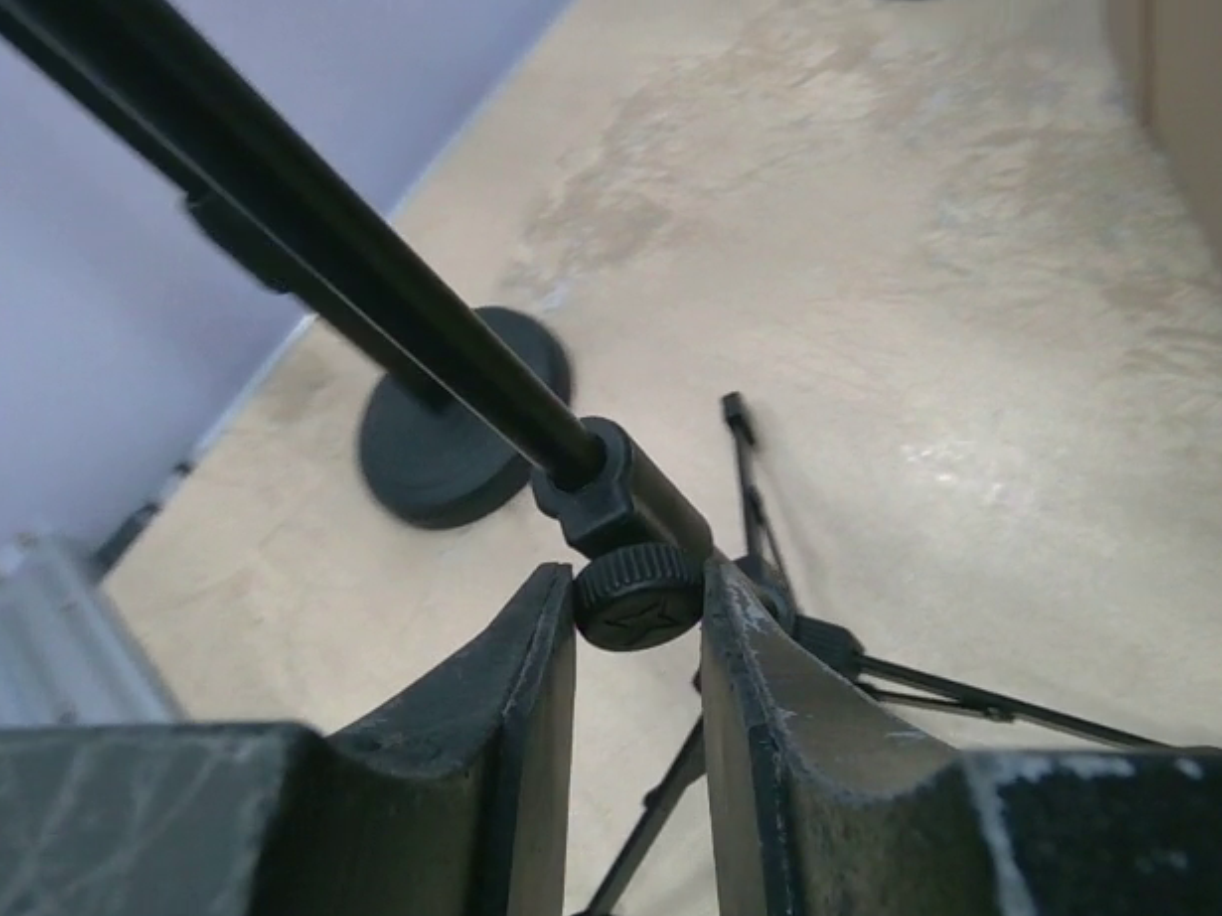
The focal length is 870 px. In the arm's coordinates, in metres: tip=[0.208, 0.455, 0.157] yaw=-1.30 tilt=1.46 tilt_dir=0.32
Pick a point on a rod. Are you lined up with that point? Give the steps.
Rod: pixel (112, 40)
Where the gripper would land, going straight down: (634, 633)
Offset right in the picture ≈ 0.003 m
Offset up in the picture ≈ 0.004 m
Picture right, in the arm's axes = (cos(yaw), sin(yaw)) = (cos(-1.30), sin(-1.30)) = (0.267, -0.964)
Picture up, in the arm's axes = (-sin(yaw), cos(yaw)) = (0.964, 0.267)
Move = offset right × picture right + offset up × picture up = 0.003 × (0.267, -0.964) + 0.004 × (0.964, 0.267) = (0.005, -0.002) m
Goal = tip + move = (0.208, 0.455) + (0.005, -0.002) = (0.213, 0.453) m
Distance to move = √(0.005² + (-0.002)²) = 0.005 m
Lined up (within 0.02 m)? 0.005 < 0.02, so yes
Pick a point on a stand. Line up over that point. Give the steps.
Stand: pixel (960, 702)
Where the gripper would land, going straight down: (634, 633)
Offset right in the picture ≈ 0.041 m
Offset up in the picture ≈ 0.029 m, after correcting for the viewing angle (in raw pixels, the point is below the landing spot)
Picture right, in the arm's axes = (cos(yaw), sin(yaw)) = (cos(-1.30), sin(-1.30)) = (0.267, -0.964)
Picture up, in the arm's axes = (-sin(yaw), cos(yaw)) = (0.964, 0.267)
Move = offset right × picture right + offset up × picture up = 0.041 × (0.267, -0.964) + 0.029 × (0.964, 0.267) = (0.039, -0.032) m
Goal = tip + move = (0.208, 0.455) + (0.039, -0.032) = (0.247, 0.423) m
Distance to move = √(0.039² + (-0.032)²) = 0.050 m
Lined up before moving (within 0.02 m)? 0.050 ≥ 0.02, so no
